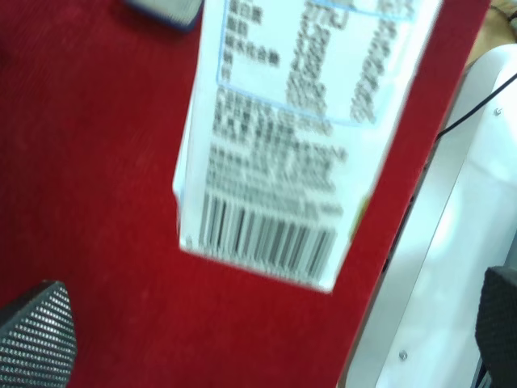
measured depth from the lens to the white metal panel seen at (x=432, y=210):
23 inches
